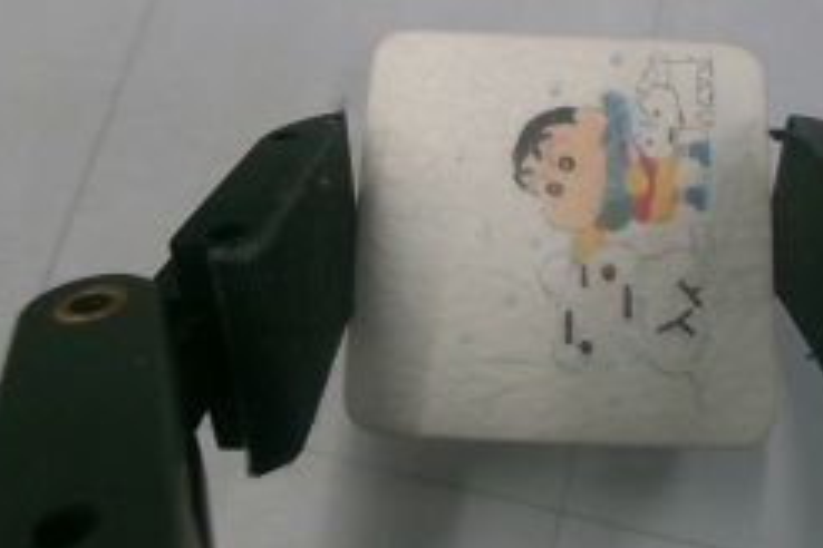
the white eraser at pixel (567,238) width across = 5.5 cm
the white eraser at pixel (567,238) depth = 9.6 cm
